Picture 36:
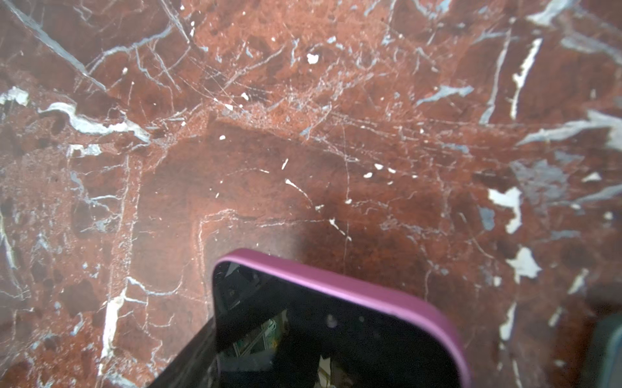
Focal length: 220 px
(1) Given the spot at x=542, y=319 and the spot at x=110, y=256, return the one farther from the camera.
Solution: The spot at x=110, y=256
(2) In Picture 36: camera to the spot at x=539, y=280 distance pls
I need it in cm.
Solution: ~8.4 centimetres
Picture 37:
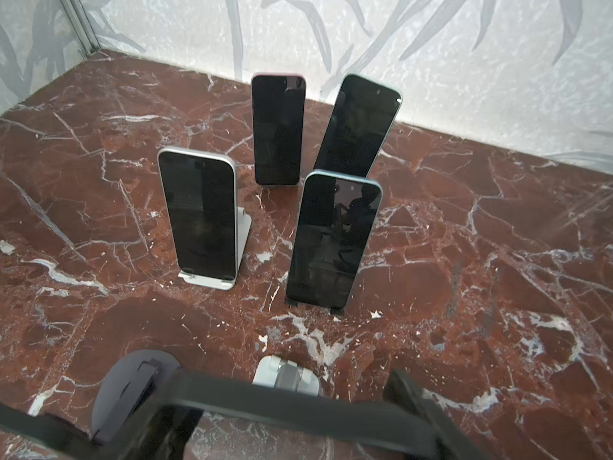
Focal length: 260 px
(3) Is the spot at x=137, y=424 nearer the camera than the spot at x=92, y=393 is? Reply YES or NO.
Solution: YES
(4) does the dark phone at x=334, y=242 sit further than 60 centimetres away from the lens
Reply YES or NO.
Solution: NO
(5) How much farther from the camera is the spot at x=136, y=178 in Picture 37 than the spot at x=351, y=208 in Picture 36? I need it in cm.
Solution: 28.7 centimetres
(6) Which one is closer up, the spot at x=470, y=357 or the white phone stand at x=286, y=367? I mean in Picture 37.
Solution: The white phone stand at x=286, y=367
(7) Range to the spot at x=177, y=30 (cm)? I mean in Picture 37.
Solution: ~55.7 centimetres
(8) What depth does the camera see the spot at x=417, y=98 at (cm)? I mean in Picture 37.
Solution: ~55.1 centimetres
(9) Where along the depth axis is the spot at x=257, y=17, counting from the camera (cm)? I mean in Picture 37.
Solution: ~50.7 centimetres
